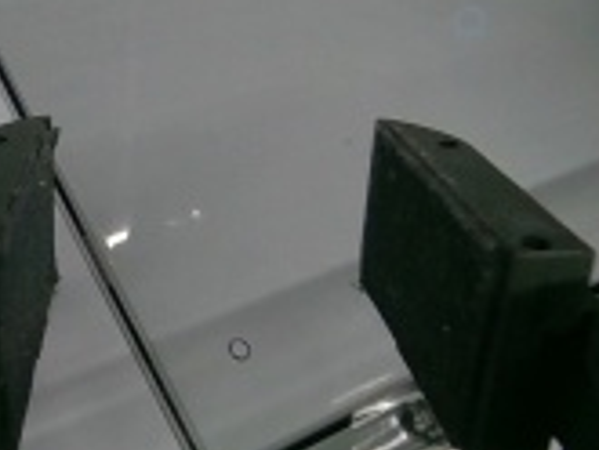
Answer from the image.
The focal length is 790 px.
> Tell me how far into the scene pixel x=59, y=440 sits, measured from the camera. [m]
0.128
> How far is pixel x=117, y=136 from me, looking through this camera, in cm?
14.7
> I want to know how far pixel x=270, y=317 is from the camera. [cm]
15.3
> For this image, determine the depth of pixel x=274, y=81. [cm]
16.9
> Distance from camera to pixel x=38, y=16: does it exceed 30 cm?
No.
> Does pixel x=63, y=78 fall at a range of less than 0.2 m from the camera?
Yes.
